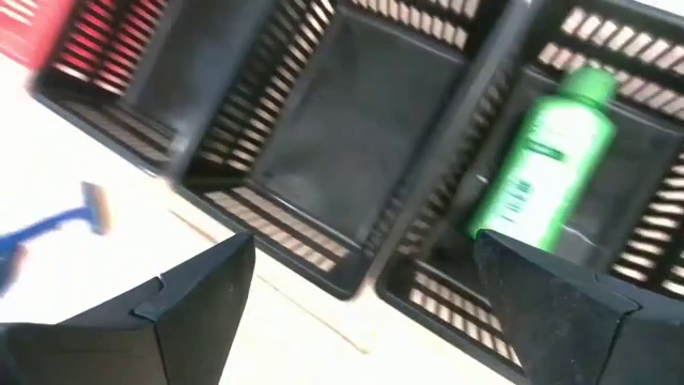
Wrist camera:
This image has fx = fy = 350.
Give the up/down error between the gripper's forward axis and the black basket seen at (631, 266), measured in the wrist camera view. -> down by 3.6 cm
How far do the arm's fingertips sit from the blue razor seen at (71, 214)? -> 26.2 cm
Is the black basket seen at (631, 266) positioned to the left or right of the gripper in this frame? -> right
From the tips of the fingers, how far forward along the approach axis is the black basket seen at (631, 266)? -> 4.9 cm
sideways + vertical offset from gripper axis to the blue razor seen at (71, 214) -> left by 21.5 cm, then down by 5.1 cm
